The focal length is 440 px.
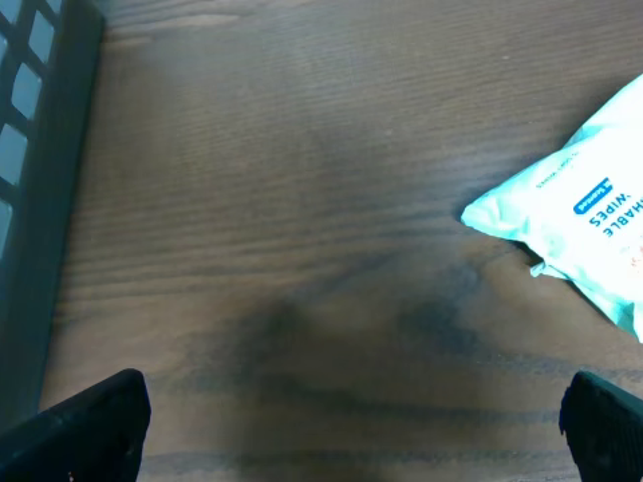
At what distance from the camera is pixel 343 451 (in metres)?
0.17

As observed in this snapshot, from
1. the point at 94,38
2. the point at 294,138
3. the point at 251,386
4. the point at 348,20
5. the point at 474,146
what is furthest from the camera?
the point at 94,38

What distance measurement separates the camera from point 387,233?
203 millimetres

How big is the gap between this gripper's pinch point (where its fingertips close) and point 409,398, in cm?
8.9

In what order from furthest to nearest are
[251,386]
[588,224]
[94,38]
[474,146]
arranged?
[94,38] > [474,146] > [251,386] > [588,224]

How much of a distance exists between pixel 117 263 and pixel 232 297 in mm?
67

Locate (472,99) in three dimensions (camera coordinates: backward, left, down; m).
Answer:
(-0.222, -0.079, -0.074)

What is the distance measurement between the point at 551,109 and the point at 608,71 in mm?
38

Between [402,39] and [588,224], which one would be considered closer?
[588,224]

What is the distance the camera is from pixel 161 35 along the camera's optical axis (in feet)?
0.95

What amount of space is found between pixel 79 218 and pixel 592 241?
24.7 cm

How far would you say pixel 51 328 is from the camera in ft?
0.72

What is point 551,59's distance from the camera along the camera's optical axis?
222 mm

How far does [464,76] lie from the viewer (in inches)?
9.00

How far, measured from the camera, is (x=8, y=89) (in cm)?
20.1

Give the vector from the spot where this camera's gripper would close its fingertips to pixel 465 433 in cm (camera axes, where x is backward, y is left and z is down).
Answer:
(-6.9, -5.0, 4.1)

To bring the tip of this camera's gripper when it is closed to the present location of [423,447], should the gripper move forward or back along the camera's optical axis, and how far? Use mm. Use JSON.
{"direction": "forward", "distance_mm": 71}

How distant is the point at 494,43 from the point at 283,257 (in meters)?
0.17

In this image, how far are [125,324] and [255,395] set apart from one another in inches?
2.95

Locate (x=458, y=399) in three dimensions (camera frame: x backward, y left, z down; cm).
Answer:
(-17.0, -5.5, 6.3)

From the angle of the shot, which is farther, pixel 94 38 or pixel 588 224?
pixel 94 38

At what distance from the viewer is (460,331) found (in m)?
0.18

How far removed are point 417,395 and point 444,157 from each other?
113mm

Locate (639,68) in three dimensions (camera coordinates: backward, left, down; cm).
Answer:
(-20.9, -16.2, -8.8)

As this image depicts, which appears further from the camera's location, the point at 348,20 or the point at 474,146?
the point at 348,20

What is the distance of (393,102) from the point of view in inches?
9.12

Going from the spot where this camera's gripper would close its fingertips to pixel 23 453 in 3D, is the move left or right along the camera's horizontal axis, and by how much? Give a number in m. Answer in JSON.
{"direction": "left", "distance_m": 0.050}
